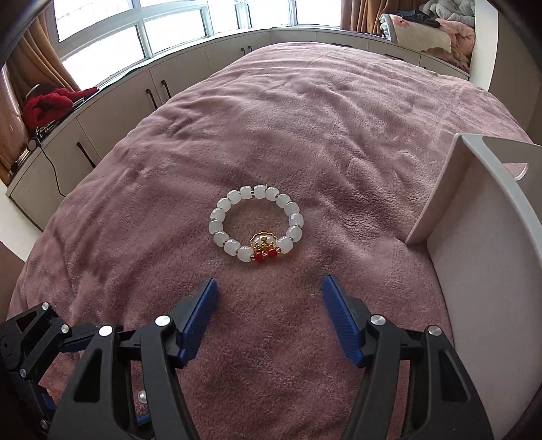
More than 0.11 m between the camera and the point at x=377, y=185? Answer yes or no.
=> Yes.
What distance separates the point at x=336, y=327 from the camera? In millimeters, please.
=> 89
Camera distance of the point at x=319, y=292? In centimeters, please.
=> 11.5
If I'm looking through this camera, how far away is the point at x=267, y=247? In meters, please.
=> 0.133
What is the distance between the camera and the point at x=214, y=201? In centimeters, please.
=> 15.7
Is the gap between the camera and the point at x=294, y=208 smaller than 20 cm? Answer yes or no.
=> Yes.
